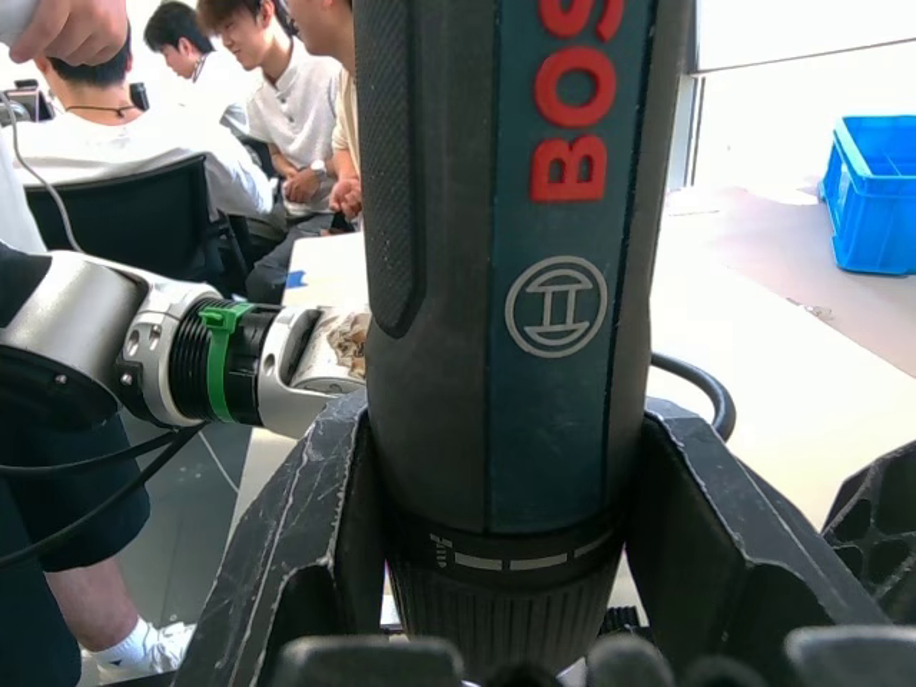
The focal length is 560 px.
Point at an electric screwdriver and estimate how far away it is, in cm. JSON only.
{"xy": [517, 120], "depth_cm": 5.4}
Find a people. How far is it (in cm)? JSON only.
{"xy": [291, 110], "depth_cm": 140.8}
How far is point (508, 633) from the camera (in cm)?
8.0
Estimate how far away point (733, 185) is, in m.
0.73
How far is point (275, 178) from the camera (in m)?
1.50
